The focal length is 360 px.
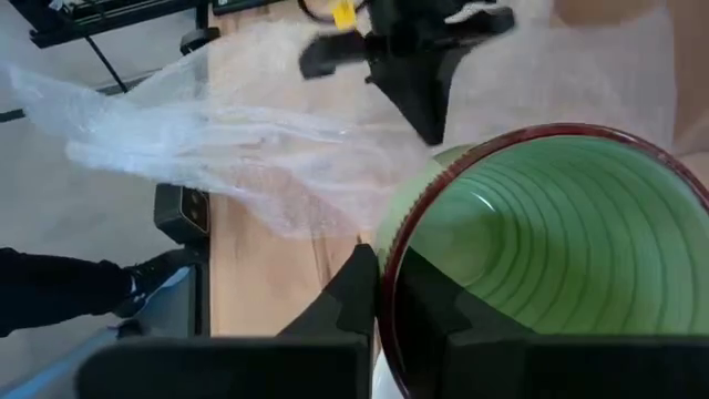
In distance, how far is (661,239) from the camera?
0.342 ft

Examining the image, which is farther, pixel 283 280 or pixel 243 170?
pixel 243 170

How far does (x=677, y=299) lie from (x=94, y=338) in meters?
1.29

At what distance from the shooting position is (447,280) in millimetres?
78

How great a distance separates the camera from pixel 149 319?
3.310ft

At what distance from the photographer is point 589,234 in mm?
120

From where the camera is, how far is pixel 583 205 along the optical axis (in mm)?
118

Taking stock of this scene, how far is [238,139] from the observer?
1.333 ft

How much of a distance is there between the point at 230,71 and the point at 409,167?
0.28 meters

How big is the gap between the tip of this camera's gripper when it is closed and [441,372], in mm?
50

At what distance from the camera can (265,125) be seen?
0.41 m

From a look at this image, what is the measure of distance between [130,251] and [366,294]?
1344 mm

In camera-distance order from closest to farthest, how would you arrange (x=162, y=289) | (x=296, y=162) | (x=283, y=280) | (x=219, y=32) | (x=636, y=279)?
(x=636, y=279), (x=283, y=280), (x=296, y=162), (x=219, y=32), (x=162, y=289)

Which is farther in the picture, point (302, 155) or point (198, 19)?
point (198, 19)

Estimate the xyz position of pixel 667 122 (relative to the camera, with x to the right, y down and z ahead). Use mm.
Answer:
(293, -73, 332)

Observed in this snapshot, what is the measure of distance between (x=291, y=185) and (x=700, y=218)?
311mm

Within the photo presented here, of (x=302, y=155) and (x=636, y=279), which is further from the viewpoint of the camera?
(x=302, y=155)

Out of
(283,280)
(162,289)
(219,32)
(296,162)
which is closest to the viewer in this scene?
(283,280)

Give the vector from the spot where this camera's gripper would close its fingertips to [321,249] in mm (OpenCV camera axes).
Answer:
(-39, 26, 213)

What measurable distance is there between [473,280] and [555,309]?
1.17 inches

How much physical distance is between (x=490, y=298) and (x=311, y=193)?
24.0 cm

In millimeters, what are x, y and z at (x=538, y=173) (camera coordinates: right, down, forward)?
(62, -9, 119)

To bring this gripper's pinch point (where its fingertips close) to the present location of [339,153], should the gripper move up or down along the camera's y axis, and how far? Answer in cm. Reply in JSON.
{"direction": "up", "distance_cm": 6.7}

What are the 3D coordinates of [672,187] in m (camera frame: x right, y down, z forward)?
(0.085, -0.003, 0.094)

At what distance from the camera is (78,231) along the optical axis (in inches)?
49.69

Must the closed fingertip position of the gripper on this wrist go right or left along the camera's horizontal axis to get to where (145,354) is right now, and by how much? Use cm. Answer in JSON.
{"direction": "left", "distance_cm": 3.0}

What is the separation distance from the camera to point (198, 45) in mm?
525
